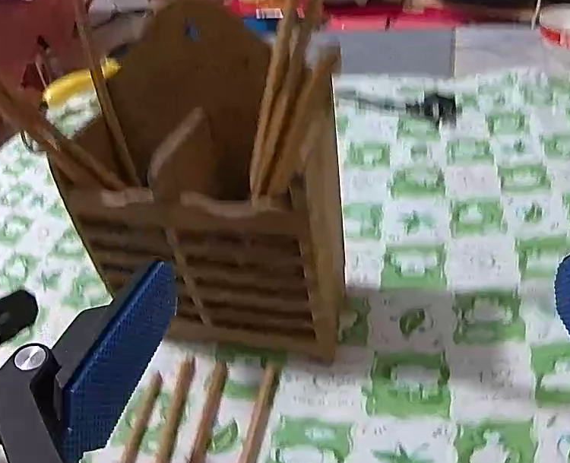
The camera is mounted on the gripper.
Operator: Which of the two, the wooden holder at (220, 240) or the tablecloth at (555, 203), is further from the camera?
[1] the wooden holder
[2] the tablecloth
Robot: [2] the tablecloth
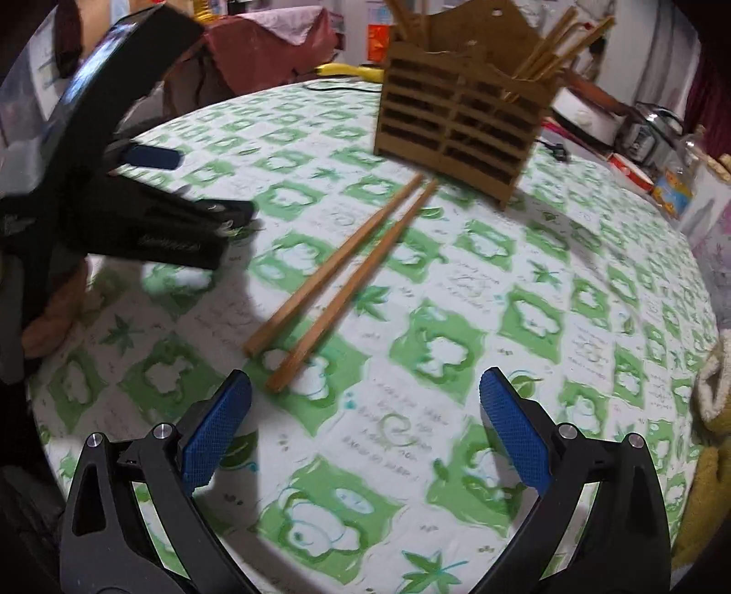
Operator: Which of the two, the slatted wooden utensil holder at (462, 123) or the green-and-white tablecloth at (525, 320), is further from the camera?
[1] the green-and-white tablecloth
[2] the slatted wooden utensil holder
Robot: [2] the slatted wooden utensil holder
